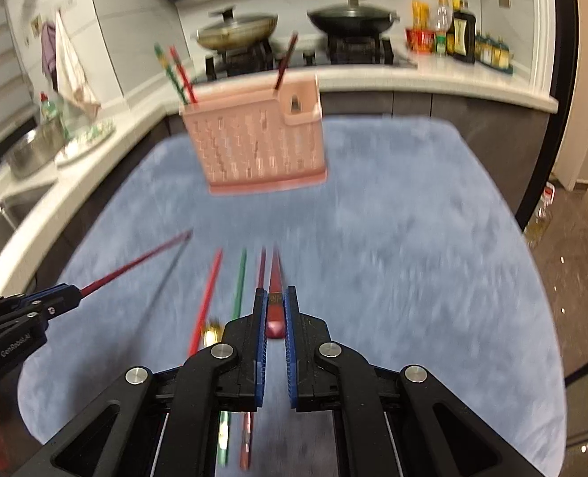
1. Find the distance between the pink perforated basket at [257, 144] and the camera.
Somewhere near 35.3 centimeters.
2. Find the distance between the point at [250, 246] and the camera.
Somewhere near 33.7 centimeters.
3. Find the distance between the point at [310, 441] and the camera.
Somewhere near 18.4 centimeters.
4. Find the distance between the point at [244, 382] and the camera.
Somewhere near 6.8 centimeters.
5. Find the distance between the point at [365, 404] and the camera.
Somewhere near 5.6 centimeters.
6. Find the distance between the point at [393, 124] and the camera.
Somewhere near 50.9 centimeters.
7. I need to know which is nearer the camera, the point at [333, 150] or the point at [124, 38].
The point at [333, 150] sits closer.
